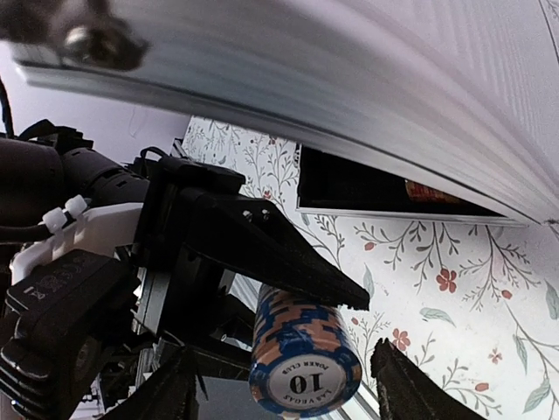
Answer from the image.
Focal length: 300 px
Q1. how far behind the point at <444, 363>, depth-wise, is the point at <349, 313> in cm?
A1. Approximately 7.8 centimetres.

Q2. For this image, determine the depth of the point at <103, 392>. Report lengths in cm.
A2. Somewhere near 229.3 centimetres.

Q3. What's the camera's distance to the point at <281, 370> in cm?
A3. Approximately 8.7 centimetres.

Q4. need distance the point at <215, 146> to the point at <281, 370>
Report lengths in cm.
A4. It comes to 48.4 centimetres.

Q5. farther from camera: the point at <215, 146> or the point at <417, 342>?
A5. The point at <215, 146> lies farther out.

